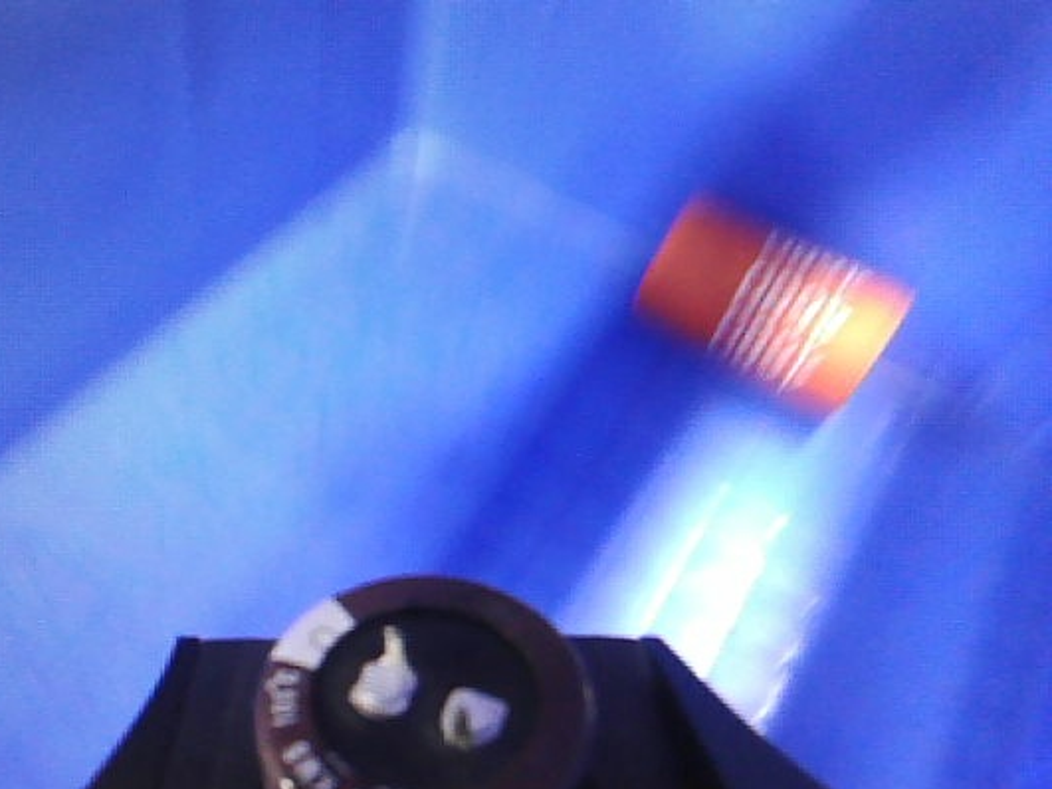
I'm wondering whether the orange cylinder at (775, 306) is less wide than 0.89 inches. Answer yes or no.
No
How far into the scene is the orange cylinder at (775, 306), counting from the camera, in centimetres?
34.0 centimetres
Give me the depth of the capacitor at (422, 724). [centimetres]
8.3 centimetres
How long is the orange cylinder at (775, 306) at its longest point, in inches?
3.3 inches
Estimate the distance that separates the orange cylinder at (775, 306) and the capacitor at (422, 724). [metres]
0.293 metres
